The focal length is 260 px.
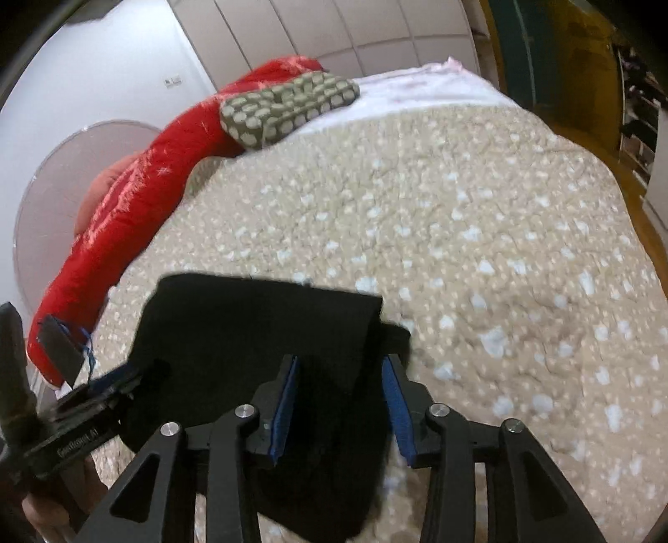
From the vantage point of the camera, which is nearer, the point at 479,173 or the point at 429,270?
the point at 429,270

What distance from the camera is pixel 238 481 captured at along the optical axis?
0.157ft

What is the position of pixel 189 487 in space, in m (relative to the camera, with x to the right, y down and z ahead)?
(-0.044, 0.058, 0.052)

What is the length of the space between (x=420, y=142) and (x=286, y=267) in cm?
25.7

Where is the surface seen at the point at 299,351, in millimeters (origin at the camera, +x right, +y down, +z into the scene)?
(-18, 27, 125)

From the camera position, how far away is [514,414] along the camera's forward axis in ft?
0.325

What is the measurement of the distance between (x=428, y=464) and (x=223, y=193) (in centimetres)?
51.3

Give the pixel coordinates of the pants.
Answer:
[259, 330]

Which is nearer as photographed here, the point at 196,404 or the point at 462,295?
the point at 196,404

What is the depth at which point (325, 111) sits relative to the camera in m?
0.588

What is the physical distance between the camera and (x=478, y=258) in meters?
0.164

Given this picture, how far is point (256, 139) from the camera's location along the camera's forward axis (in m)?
0.526

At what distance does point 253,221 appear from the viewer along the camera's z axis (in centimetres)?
31.2

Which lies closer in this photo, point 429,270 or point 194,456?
point 194,456

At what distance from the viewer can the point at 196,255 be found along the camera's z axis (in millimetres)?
324

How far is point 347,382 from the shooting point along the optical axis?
0.111 m

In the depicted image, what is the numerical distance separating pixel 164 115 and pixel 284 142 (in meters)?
1.616

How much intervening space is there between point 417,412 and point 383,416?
47mm
